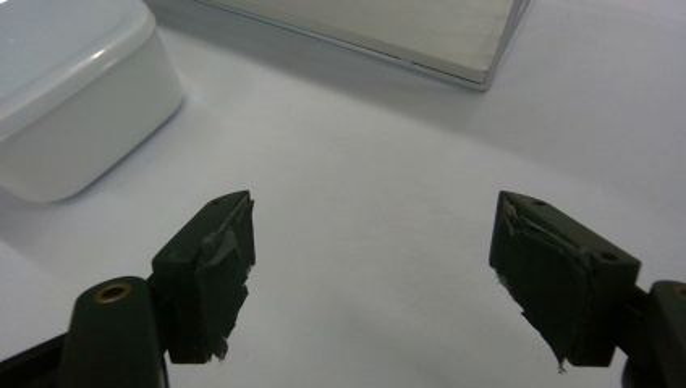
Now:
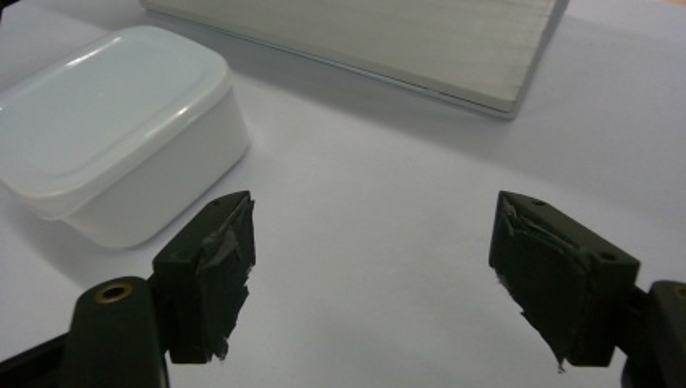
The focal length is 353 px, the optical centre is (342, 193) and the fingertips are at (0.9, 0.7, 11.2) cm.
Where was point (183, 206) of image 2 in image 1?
[115, 162]
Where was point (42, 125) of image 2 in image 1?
out of view
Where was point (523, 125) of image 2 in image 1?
[497, 97]
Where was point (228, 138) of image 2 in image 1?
[160, 91]
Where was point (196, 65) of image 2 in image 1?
[116, 10]
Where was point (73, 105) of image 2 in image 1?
out of view
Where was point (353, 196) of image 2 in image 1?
[312, 164]
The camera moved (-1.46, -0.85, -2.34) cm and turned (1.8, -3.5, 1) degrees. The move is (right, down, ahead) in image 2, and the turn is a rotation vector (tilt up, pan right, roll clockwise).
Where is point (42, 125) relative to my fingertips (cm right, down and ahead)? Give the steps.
In image 1: out of view, so can't triangulate
Estimated depth: about 18.4 cm
Right of the camera: about -15.8 cm
Down from the camera: about -3.6 cm
From the fingertips = (right, down, depth) - fingertips = (-15.8, -3.6, 18.4) - (0.9, 0.7, 11.2) = (-16.7, -4.3, 7.2) cm
Between the fingers? no
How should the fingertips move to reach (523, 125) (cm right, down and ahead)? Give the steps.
In image 1: (497, 97)
Lens distortion: small
Corrected for the turn = (497, 97) rotated by (-1.8, 3.5, -1) degrees = (520, 103)
Disparity in y = 103 - 125 = -22 px
Pixels from centre = 103 - 193 = -90 px
Depth = (focal length * move down - pixels from centre * move ahead) / disparity = (353 * (-0.85) - (-90) * (-2.34)) / (-22) = (-300.05 - 210.6) / (-22) = -510.65 / (-22) = 23.2 cm
Right of the camera = (x - centre x) * depth / focal length = (523 - 342) * 23.2 / 353 = 11.9 cm
Down from the camera = (y - centre y) * depth / focal length = (125 - 193) * 23.2 / 353 = -4.5 cm
From the fingertips = (right, down, depth) - fingertips = (11.9, -4.5, 23.2) - (0.9, 0.7, 11.2) = (11.0, -5.2, 12.0) cm
Between the fingers? no
